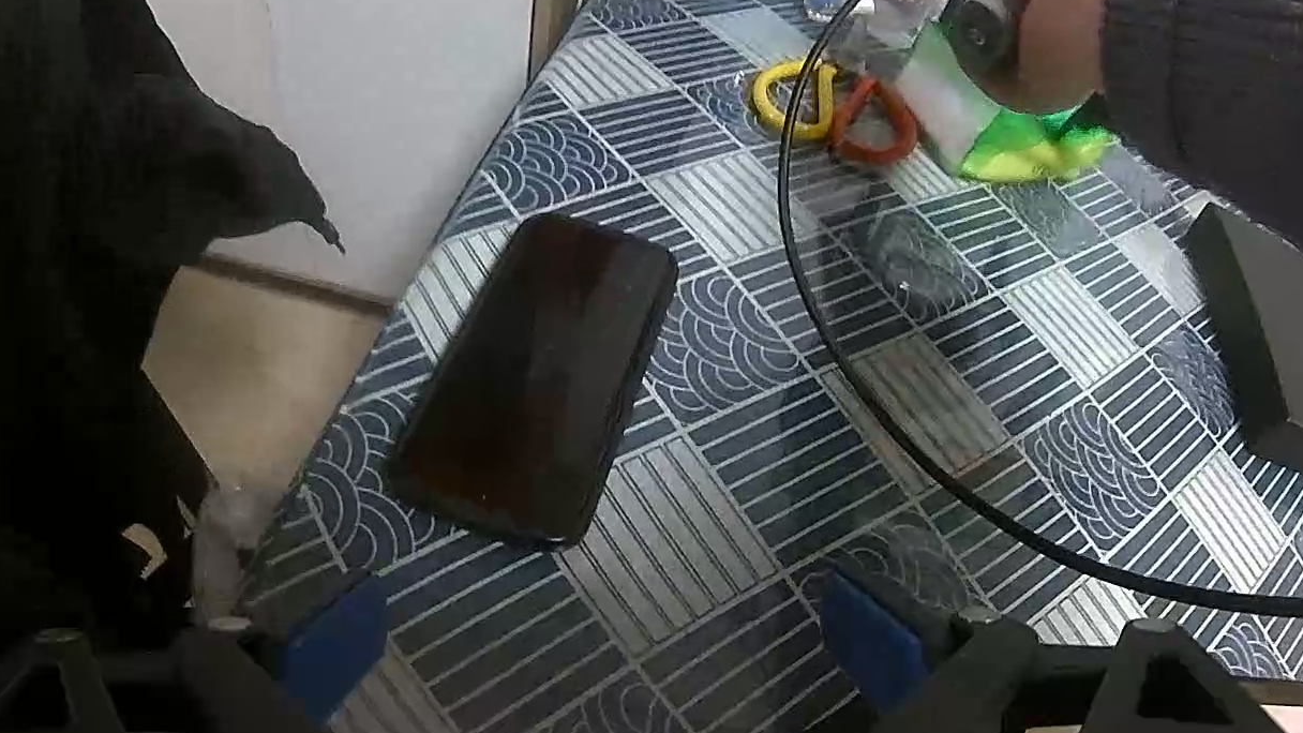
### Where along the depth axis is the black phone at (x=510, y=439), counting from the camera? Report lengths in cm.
About 30.6 centimetres.

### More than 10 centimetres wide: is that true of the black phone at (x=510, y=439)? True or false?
False

